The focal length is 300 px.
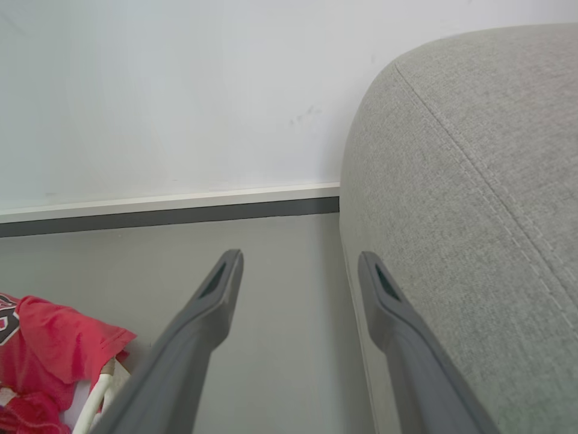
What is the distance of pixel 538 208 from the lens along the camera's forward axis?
0.11 metres

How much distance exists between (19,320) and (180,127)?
32.6 centimetres

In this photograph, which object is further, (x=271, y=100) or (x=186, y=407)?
(x=271, y=100)

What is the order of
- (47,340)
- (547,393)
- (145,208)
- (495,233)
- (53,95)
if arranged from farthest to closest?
(145,208), (53,95), (47,340), (495,233), (547,393)

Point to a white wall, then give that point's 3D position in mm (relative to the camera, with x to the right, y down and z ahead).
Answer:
[131, 90], at (-227, -181, 440)

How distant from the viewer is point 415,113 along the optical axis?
0.20m

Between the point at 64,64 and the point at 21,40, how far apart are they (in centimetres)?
5.5

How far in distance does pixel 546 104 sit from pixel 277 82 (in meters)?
0.35

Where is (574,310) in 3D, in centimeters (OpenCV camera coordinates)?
(9.6, 3.1, 8.7)

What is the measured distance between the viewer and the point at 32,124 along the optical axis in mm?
469

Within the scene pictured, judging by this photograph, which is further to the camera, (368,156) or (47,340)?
(47,340)

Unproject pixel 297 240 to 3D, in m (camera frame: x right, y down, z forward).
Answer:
(0.016, 0.045, 0.554)

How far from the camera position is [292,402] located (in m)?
0.35

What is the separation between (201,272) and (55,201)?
324 millimetres

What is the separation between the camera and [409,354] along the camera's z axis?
64 millimetres

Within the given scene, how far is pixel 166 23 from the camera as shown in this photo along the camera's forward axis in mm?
384

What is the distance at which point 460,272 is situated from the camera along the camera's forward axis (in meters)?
0.13

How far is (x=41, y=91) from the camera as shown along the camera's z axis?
1.433ft
